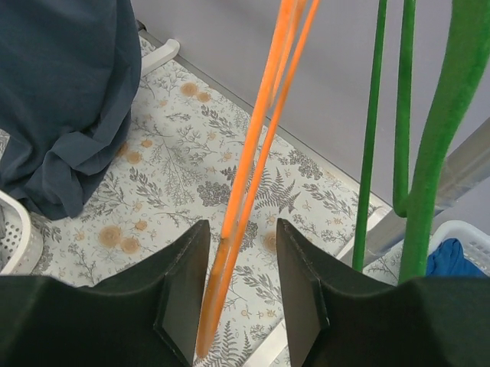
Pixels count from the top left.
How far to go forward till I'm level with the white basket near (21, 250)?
about 120 millimeters

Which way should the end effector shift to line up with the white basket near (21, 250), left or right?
left

